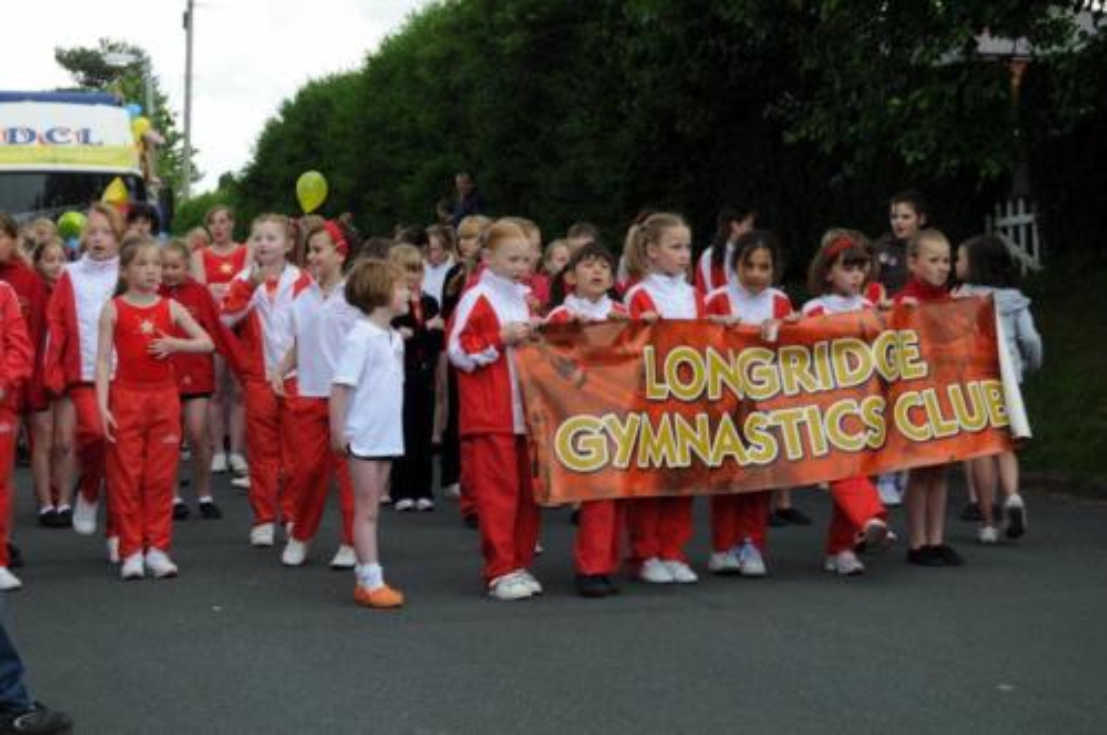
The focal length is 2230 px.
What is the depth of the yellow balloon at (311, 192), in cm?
1984.4
